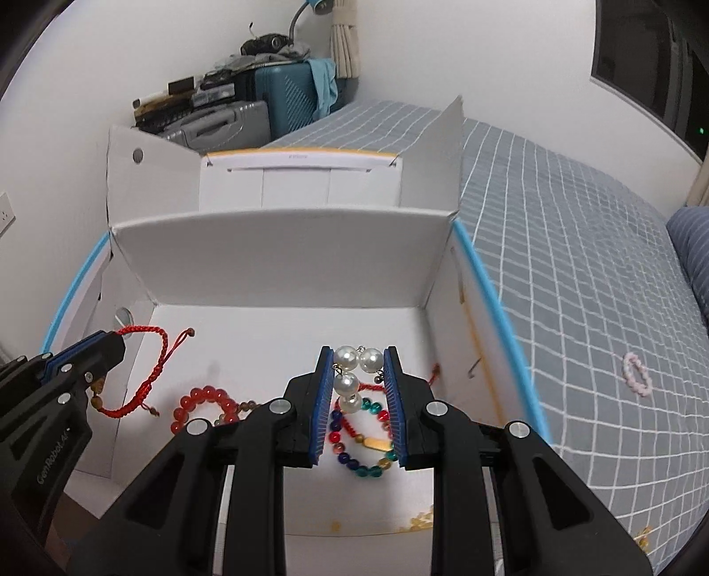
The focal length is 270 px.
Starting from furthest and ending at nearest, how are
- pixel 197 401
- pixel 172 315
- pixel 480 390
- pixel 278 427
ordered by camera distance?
pixel 172 315 → pixel 197 401 → pixel 480 390 → pixel 278 427

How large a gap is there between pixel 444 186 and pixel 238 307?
9.67 inches

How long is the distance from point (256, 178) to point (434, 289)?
12.92 inches

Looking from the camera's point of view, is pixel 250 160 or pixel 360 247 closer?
pixel 360 247

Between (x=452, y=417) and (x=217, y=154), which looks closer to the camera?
(x=452, y=417)

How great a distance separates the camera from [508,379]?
5.03 inches

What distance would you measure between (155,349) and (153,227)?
13.3cm

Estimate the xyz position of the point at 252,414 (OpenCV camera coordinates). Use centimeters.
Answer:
(-3.3, 3.8, 7.1)

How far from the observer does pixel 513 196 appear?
0.558 metres

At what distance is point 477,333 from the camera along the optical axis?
16.8 cm

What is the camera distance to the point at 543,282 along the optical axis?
0.342m

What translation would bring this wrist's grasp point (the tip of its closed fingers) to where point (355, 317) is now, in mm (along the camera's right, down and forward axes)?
(-8, -8, 153)

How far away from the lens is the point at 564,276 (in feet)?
1.181

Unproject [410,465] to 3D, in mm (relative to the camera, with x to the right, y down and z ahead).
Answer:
(13, 49, 64)

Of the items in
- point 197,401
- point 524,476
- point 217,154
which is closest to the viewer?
point 524,476

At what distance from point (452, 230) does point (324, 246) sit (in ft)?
0.353

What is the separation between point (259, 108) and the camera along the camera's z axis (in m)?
0.662

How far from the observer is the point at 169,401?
19.8cm

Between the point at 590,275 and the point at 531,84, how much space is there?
0.838m

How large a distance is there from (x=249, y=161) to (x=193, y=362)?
0.321 m

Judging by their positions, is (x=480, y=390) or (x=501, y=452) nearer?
(x=501, y=452)

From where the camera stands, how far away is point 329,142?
2.295 feet

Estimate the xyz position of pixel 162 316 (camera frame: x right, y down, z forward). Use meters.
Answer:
(-0.235, 0.032, 0.259)

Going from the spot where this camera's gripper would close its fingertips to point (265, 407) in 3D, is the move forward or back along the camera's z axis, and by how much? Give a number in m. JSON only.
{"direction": "back", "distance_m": 0.054}

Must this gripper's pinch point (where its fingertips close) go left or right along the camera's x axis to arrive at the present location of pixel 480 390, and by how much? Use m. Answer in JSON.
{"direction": "right", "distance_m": 0.077}

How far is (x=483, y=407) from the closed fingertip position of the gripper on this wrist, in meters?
0.091

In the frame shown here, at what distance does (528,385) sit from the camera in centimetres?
11.4
